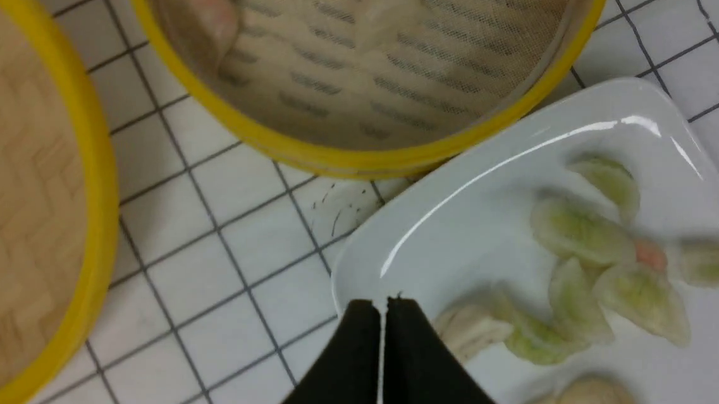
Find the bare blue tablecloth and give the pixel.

not found

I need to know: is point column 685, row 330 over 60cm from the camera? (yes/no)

no

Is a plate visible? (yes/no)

yes

